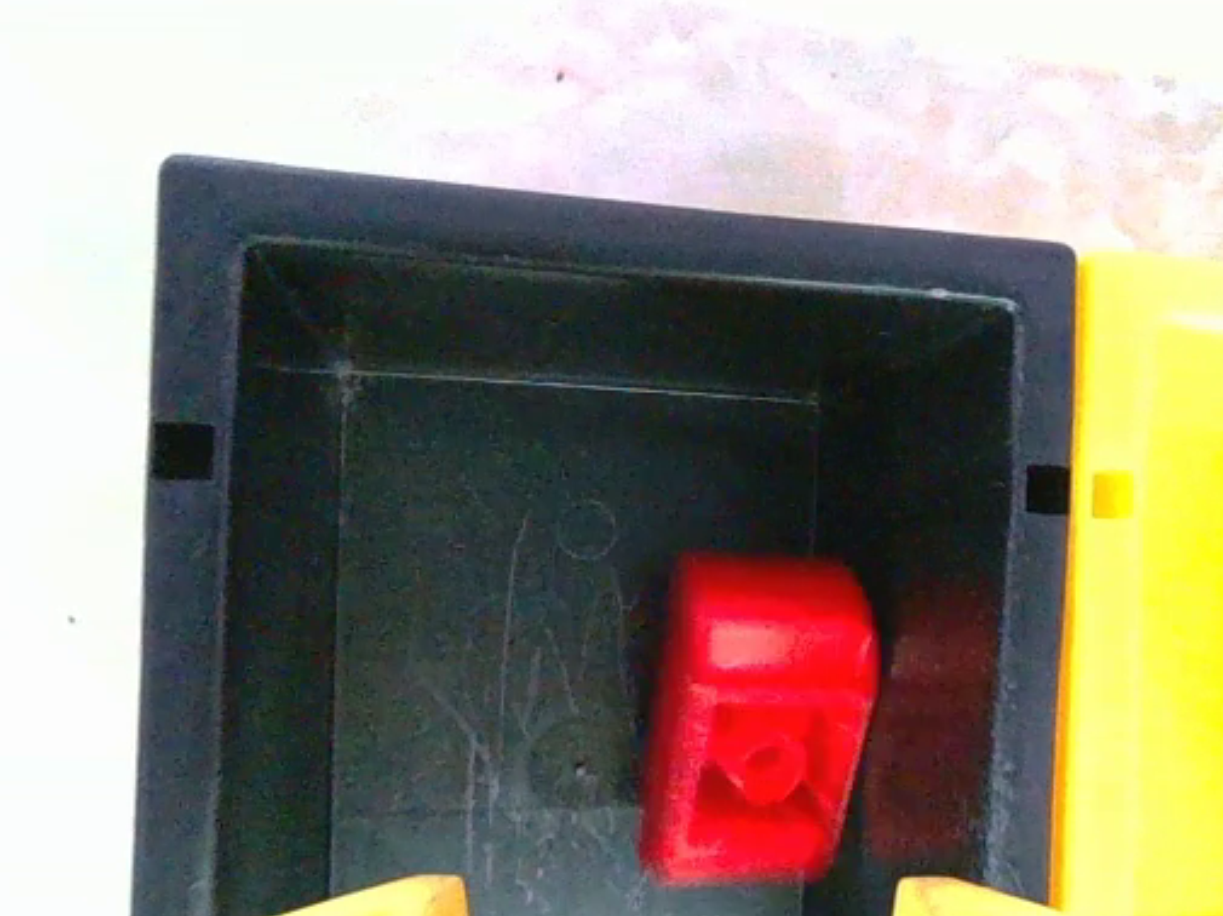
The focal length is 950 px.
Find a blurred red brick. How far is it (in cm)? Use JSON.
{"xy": [759, 720], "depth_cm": 15.9}
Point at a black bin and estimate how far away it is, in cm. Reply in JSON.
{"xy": [621, 229], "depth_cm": 12.1}
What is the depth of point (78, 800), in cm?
18.3
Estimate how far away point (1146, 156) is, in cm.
21.9
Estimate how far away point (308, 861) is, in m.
0.169
